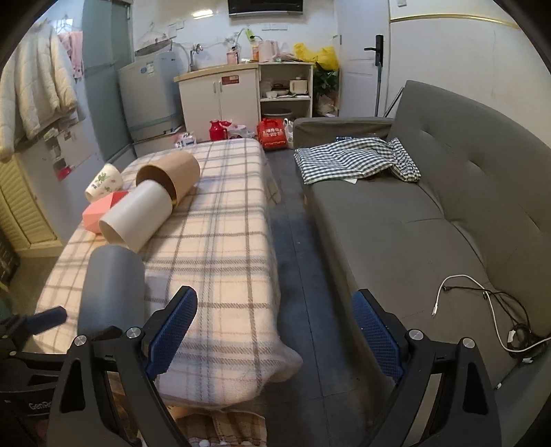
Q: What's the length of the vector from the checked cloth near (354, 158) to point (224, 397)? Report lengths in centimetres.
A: Around 87.9 cm, point to point.
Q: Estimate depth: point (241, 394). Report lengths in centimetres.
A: It's about 13.4 cm away.
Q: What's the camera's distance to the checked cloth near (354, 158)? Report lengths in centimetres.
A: I'd say 80.0 cm.
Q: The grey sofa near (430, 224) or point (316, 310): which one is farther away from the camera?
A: Point (316, 310) is the more distant one.
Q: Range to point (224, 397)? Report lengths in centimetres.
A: Roughly 13.0 cm.
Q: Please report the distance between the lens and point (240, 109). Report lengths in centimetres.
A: Maybe 163.6 cm.
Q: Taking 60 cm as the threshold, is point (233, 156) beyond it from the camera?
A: No
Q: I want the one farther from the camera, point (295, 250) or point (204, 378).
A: I'd go with point (295, 250).
